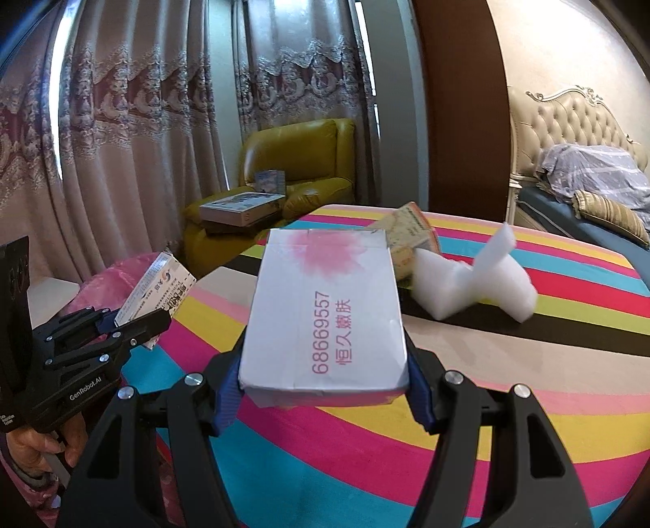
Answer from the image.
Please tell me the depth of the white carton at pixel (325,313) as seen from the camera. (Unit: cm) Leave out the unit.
10.3
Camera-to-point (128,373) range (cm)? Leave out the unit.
20.3
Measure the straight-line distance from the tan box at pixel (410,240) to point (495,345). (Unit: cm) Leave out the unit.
13.4
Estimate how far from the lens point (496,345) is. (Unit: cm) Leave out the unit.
18.7
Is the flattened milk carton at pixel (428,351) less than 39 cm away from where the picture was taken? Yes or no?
flattened milk carton not found
